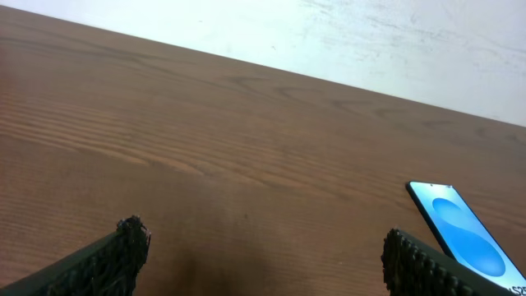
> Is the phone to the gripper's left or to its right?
Right
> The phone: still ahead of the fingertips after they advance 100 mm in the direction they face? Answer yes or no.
Yes
